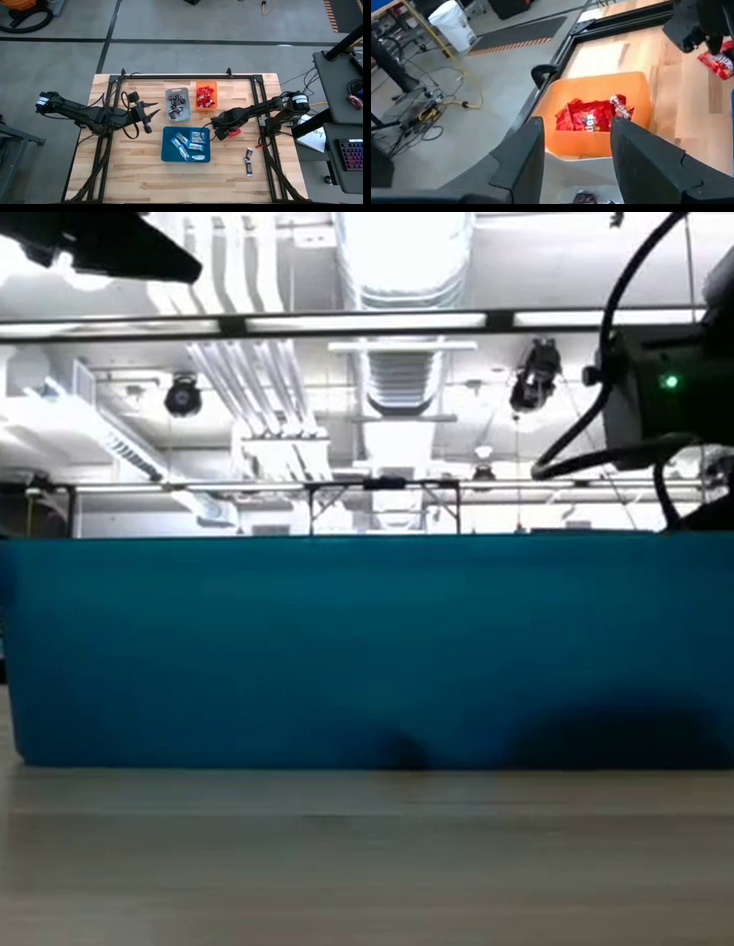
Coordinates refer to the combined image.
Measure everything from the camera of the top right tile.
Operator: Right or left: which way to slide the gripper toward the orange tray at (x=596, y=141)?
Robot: Right, as far as I can tell.
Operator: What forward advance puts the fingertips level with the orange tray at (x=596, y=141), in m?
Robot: 0.262 m ahead.
